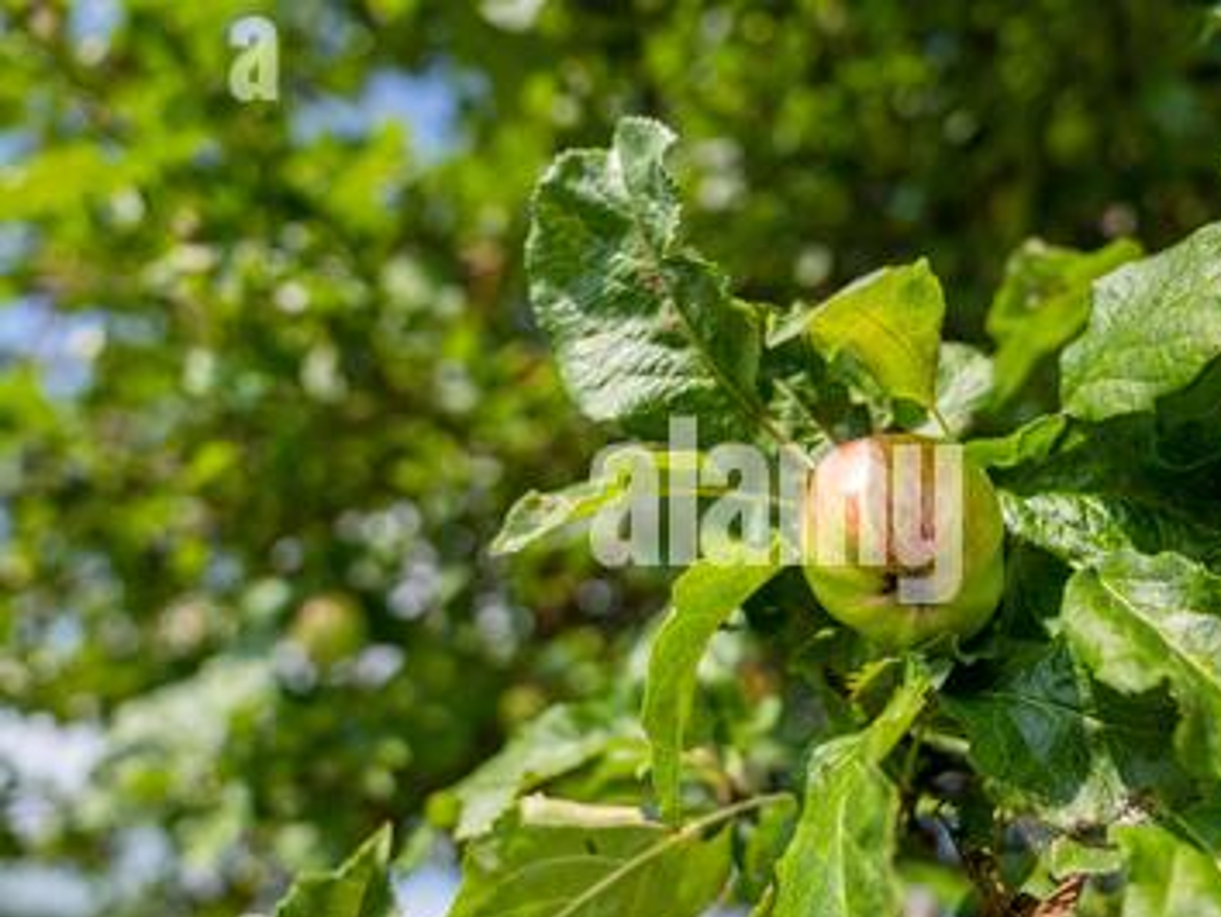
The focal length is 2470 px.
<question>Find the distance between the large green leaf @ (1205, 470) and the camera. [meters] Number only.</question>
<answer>0.564</answer>
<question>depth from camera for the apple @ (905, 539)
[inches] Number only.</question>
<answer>20.8</answer>
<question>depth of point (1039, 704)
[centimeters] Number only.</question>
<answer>52.6</answer>
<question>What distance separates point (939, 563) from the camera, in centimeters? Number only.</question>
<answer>53.5</answer>
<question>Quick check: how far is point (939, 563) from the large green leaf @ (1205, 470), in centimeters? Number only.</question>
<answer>7.2</answer>
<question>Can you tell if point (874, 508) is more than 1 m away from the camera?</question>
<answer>No.</answer>
